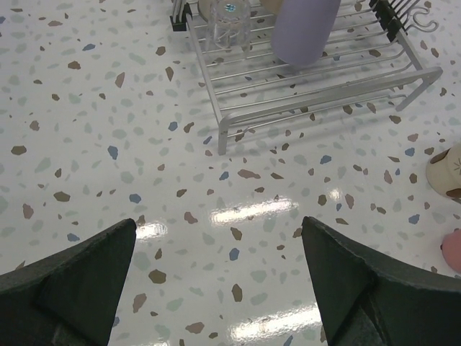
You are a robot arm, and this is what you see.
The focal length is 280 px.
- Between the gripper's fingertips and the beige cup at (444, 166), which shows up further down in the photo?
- In the photo, the gripper's fingertips appear further down.
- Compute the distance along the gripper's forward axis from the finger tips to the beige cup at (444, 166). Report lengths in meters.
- Roughly 0.176 m.
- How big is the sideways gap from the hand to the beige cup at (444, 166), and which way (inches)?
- 11.5 in to the right to line up with the beige cup at (444, 166).
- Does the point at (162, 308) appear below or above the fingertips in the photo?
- The point at (162, 308) appears below the fingertips in the photo.
